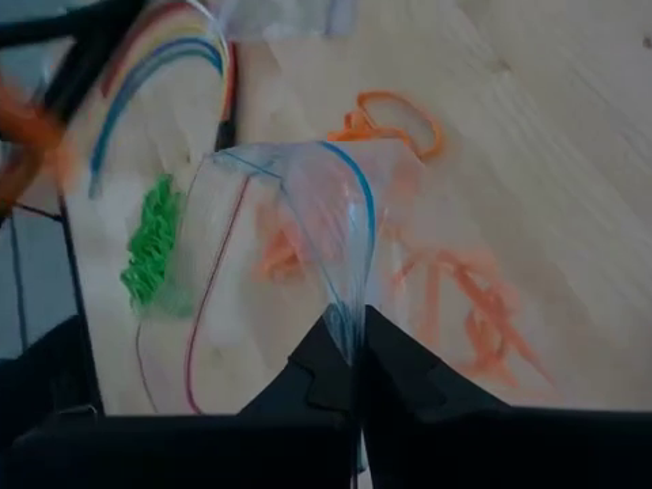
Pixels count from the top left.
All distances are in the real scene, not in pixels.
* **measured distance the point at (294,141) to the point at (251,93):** 76 mm
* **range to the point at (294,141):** 355 mm
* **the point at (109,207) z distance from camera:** 516 mm
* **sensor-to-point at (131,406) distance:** 443 mm
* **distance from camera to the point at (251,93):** 391 mm
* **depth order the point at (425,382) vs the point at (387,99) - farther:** the point at (387,99)
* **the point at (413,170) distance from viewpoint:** 289 mm
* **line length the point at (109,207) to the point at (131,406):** 232 mm
